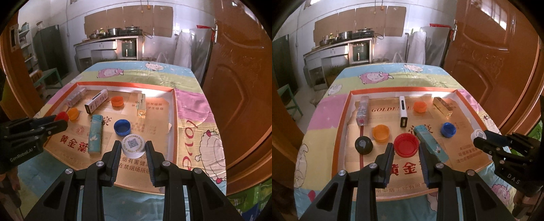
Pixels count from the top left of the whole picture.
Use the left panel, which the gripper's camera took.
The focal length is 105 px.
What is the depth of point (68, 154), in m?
0.16
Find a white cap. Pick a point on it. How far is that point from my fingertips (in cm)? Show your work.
Where the fingertips would meet: pixel (135, 145), depth ≈ 12.9 cm
White cap: pixel (133, 147), depth ≈ 11.7 cm
Ahead = object depth - fingertip depth = 11.7 - 12.9 = -1.2 cm
Right of the fingertips ≈ -0.2 cm
Down from the fingertips ≈ -0.1 cm
Straight-line distance = √(ahead² + right² + down²) = √((-1.2)² + (-0.2)² + (-0.1)²) = 1.2 cm
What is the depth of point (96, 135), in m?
0.17
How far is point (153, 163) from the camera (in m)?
0.08
